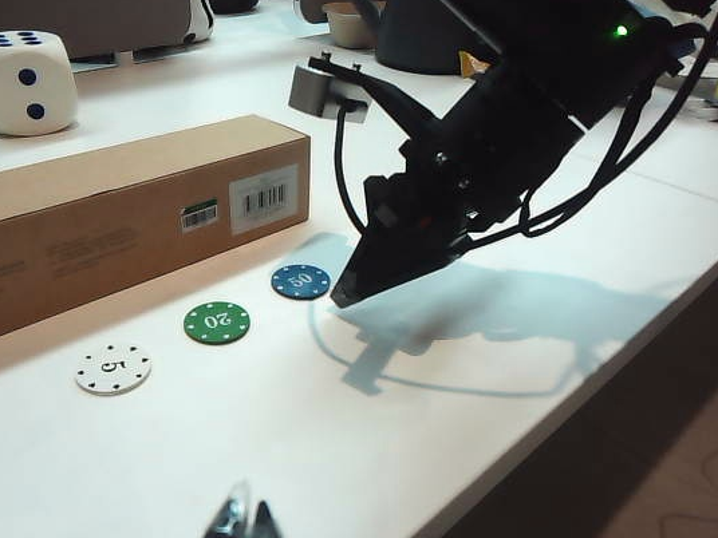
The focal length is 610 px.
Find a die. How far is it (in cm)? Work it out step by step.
Location: (22, 67)
Edges: (14, 31), (38, 134)
Apparent size = sqrt((38 - 14)**2 + (134 - 31)**2) = 106 px
Real size ~ 9.8 cm
Depth = focal length * real size / apparent size = 610 * 9.8 / 106 = 56.4 cm
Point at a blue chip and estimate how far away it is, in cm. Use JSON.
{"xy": [296, 281], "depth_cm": 39.1}
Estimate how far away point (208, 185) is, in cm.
39.1
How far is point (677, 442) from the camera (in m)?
1.09
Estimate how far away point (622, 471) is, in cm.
102.7
